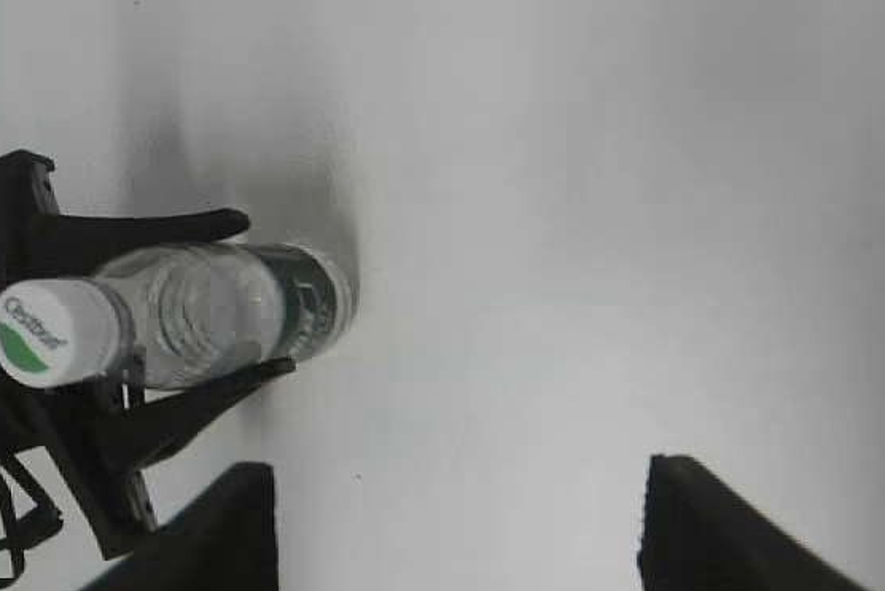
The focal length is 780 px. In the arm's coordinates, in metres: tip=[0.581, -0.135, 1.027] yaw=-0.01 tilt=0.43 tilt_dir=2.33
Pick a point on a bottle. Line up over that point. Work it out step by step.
Bottle: pixel (172, 317)
Spot straight below the gripper: (613, 344)
Gap right in the image ≈ -0.137 m
Gap up in the image ≈ 0.019 m
Image right, in the arm's axes = (cos(yaw), sin(yaw)) = (cos(-0.01), sin(-0.01)) = (1.000, -0.010)
Image up, in the arm's axes = (-sin(yaw), cos(yaw)) = (0.010, 1.000)
Move = gap right * image right + gap up * image up = -0.137 * (1.000, -0.010) + 0.019 * (0.010, 1.000) = (-0.137, 0.020) m
Target = tip + move = (0.581, -0.135) + (-0.137, 0.020) = (0.444, -0.115) m
Distance to move = sqrt((-0.137)^2 + 0.020^2) = 0.138 m
Already lined up (within 0.02 m)? 0.138 >= 0.02, so no
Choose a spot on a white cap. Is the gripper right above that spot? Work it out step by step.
White cap: pixel (56, 327)
Spot straight below the gripper: (613, 344)
Gap right in the image ≈ -0.141 m
Gap up in the image ≈ 0.020 m
Image right, in the arm's axes = (cos(yaw), sin(yaw)) = (cos(-0.01), sin(-0.01)) = (1.000, -0.010)
Image up, in the arm's axes = (-sin(yaw), cos(yaw)) = (0.010, 1.000)
Move = gap right * image right + gap up * image up = -0.141 * (1.000, -0.010) + 0.020 * (0.010, 1.000) = (-0.141, 0.021) m
Target = tip + move = (0.581, -0.135) + (-0.141, 0.021) = (0.440, -0.114) m
Distance to move = sqrt((-0.141)^2 + 0.021^2) = 0.143 m
Lined up (within 0.02 m)? 0.143 >= 0.02, so no
